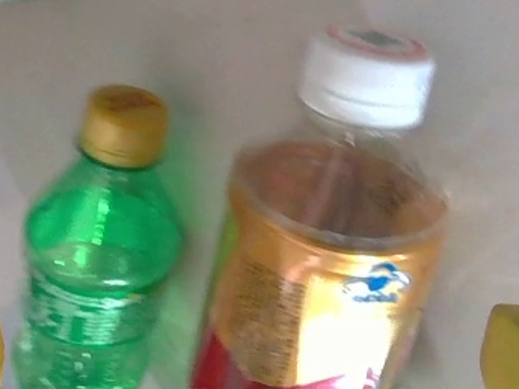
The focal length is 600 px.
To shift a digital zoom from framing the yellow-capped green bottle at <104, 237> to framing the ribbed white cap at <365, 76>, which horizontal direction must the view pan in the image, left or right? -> right
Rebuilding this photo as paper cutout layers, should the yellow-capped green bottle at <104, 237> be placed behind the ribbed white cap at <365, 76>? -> yes
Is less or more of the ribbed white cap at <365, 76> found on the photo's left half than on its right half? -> less
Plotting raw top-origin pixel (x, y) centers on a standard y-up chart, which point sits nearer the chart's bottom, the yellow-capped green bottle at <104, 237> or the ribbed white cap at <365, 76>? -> the ribbed white cap
